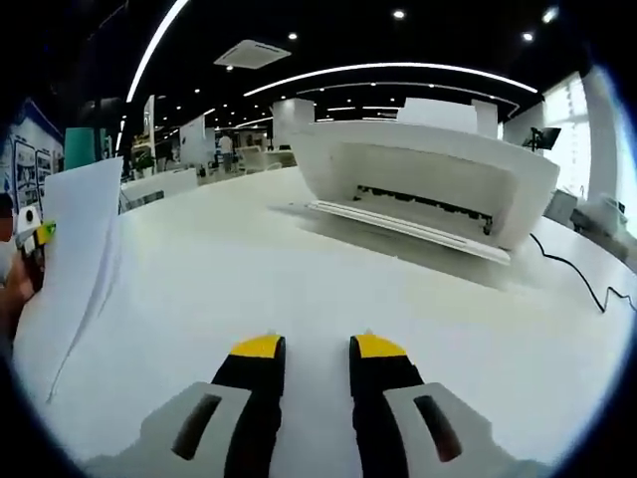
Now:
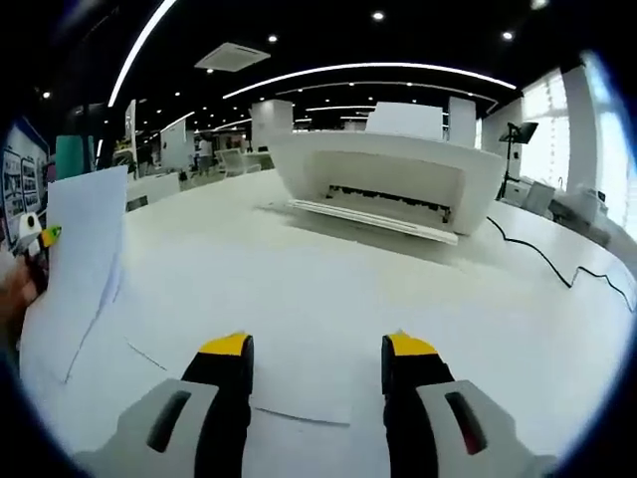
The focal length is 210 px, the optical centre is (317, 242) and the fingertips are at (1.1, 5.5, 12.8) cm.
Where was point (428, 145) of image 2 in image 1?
[470, 141]
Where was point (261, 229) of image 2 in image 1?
[279, 232]
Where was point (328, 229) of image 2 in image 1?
[354, 237]
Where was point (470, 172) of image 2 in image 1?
[520, 177]
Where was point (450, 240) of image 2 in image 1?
[498, 257]
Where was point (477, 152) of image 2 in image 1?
[525, 152]
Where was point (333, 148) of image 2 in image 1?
[363, 141]
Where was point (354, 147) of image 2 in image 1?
[386, 141]
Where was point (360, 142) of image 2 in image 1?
[393, 135]
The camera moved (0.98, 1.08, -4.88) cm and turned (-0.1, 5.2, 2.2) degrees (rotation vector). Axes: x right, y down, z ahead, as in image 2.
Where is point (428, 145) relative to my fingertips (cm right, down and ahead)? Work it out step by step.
Match in image 1: (470, 141)
Lens distortion: too large to triangulate
Estimated depth ≈ 22.8 cm
Right of the camera ≈ 14.6 cm
Down from the camera ≈ -12.7 cm
From the fingertips = (right, down, depth) - fingertips = (14.6, -12.7, 22.8) - (1.1, 5.5, 12.8) = (13.5, -18.2, 10.0) cm
If I closed now, would that point be between the fingertips? no
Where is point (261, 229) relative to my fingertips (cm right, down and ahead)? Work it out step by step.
Match in image 1: (279, 232)
Lens distortion: small
With the camera's turn undone = (279, 232) rotated by (0.1, -5.2, -2.2) degrees = (259, 233)
Shift in y = 233 - 229 = 4 px, too small to triangulate
Estimated depth ≈ 32.0 cm
Right of the camera ≈ -8.9 cm
Down from the camera ≈ -2.0 cm
From the fingertips = (right, down, depth) - fingertips = (-8.9, -2.0, 32.0) - (1.1, 5.5, 12.8) = (-10.0, -7.5, 19.2) cm
If I closed now, would that point be between the fingertips? no
